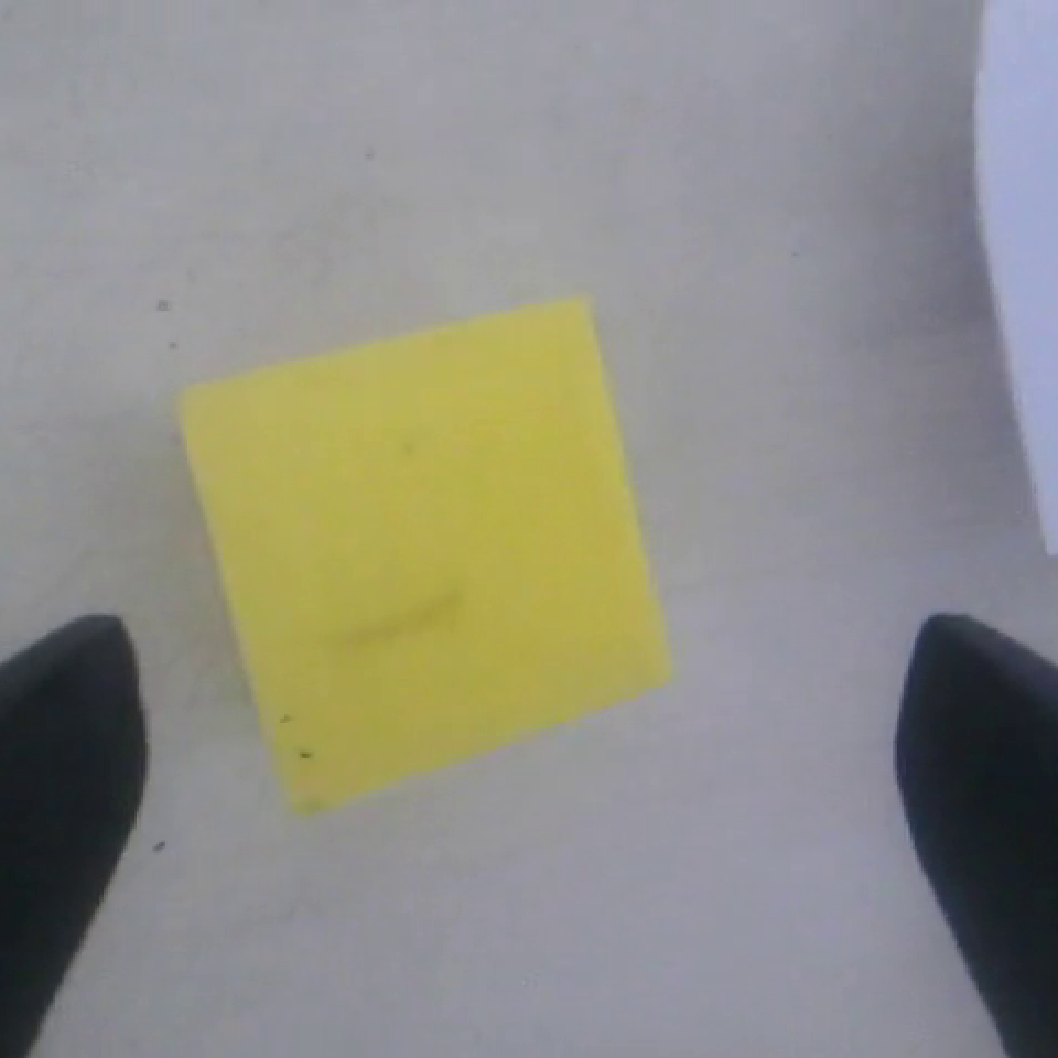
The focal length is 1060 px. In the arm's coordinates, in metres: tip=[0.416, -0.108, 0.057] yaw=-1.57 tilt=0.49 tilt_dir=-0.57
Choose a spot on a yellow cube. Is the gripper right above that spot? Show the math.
Yellow cube: at (419, 501)
Where the gripper would land: (459, 691)
Error right in the picture ~ -0.007 m
Error up in the picture ~ 0.027 m
Picture right, in the arm's axes = (cos(yaw), sin(yaw)) = (cos(-1.57), sin(-1.57)) = (0.001, -1.000)
Picture up, in the arm's axes = (-sin(yaw), cos(yaw)) = (1.000, 0.001)
Move = error right * picture right + error up * picture up = -0.007 * (0.001, -1.000) + 0.027 * (1.000, 0.001) = (0.027, 0.007) m
Goal = tip + move = (0.416, -0.108) + (0.027, 0.007) = (0.443, -0.101) m
Distance to move = sqrt(0.027**2 + 0.007**2) = 0.028 m
Lined up (within 0.02 m)? 0.028 >= 0.02, so no
